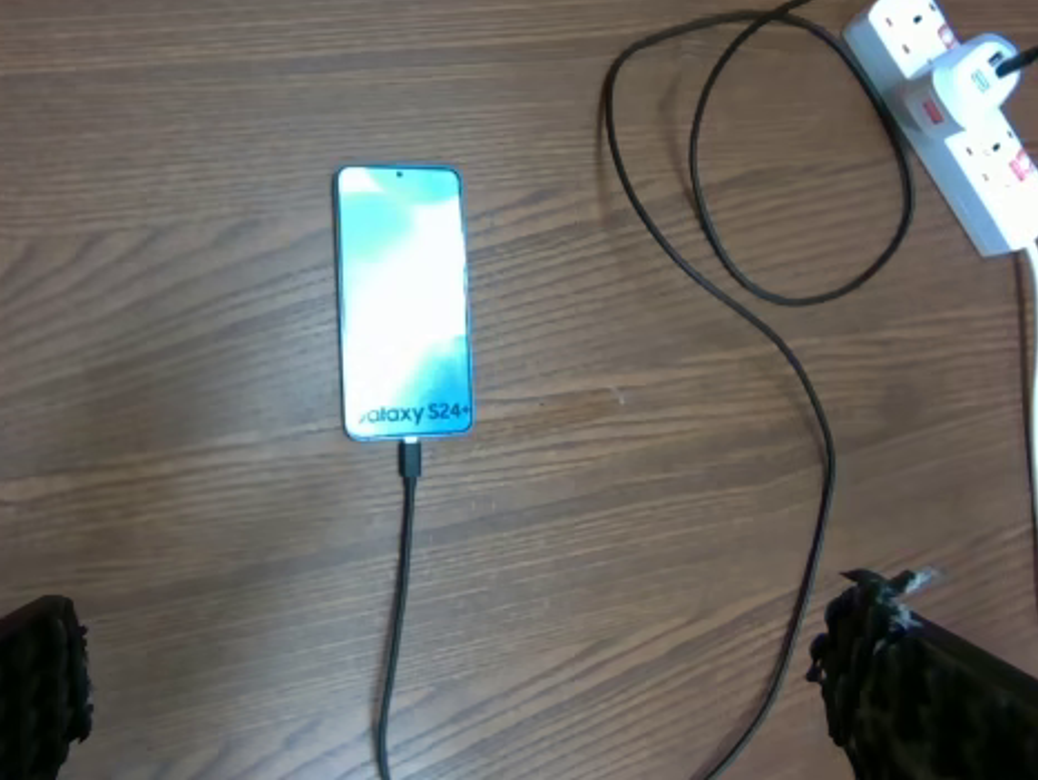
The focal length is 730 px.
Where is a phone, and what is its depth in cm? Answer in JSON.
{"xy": [404, 310], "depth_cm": 42.0}
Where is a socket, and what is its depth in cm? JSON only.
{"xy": [901, 34], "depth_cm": 49.7}
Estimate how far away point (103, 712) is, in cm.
37.8
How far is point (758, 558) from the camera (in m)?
0.48
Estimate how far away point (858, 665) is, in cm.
8.7
